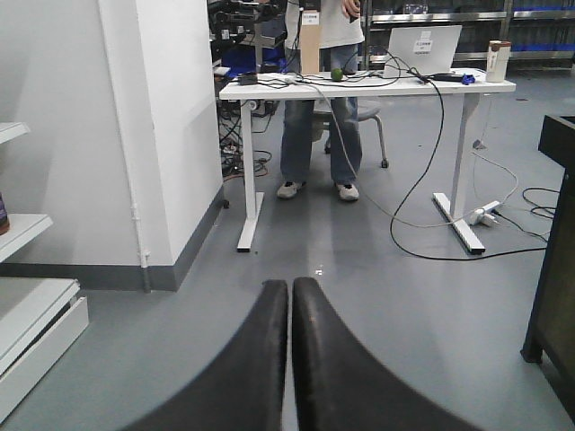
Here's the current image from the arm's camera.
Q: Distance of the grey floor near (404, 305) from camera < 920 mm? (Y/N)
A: N.
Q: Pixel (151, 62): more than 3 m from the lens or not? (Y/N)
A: N.
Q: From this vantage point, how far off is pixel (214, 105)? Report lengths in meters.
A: About 2.334 m.
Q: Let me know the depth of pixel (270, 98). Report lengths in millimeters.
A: About 1816 mm.
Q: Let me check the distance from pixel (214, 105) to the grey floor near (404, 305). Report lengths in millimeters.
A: About 1388 mm.
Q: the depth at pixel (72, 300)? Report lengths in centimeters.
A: About 157.4 cm.
